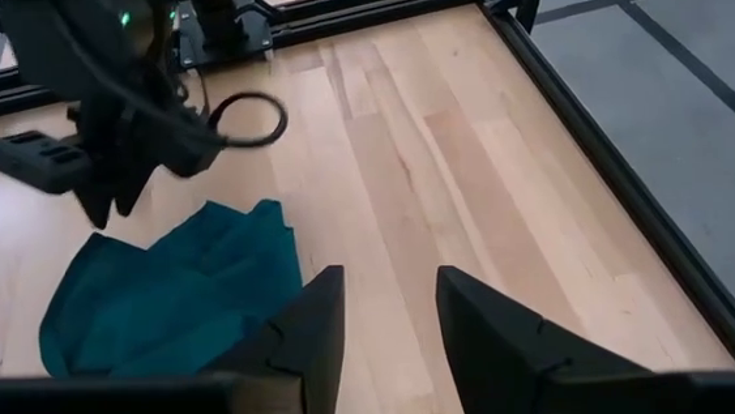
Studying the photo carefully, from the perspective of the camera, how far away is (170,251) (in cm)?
43.0

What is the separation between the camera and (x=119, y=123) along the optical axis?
0.938ft

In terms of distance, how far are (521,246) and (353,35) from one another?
0.375 meters

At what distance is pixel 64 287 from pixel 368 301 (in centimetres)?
29.8

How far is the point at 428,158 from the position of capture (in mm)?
476

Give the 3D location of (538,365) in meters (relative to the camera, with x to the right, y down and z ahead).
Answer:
(0.025, 0.023, 0.062)

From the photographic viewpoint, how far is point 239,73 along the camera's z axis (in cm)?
57.1

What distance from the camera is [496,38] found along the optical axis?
57.7 cm

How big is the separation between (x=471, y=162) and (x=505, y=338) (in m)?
0.416

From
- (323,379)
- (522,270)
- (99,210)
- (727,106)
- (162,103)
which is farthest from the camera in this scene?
(727,106)

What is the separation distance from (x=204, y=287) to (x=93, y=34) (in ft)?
0.809

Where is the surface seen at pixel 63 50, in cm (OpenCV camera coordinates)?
(-17.0, -8.7, 23.1)

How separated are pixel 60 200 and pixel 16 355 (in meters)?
0.176

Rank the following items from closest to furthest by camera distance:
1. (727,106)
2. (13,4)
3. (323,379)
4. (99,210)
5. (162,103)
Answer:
1. (323,379)
2. (13,4)
3. (162,103)
4. (99,210)
5. (727,106)

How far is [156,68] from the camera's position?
27.1 centimetres

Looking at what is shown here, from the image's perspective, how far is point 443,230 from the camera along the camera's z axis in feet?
1.397

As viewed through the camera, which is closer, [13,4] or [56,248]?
[13,4]

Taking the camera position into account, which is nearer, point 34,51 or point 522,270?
point 34,51

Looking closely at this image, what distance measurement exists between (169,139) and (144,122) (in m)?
0.019

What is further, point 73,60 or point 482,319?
point 73,60

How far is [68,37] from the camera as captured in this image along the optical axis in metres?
0.228

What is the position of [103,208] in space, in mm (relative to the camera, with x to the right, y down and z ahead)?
(-216, 1, 339)

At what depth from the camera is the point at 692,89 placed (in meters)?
1.640
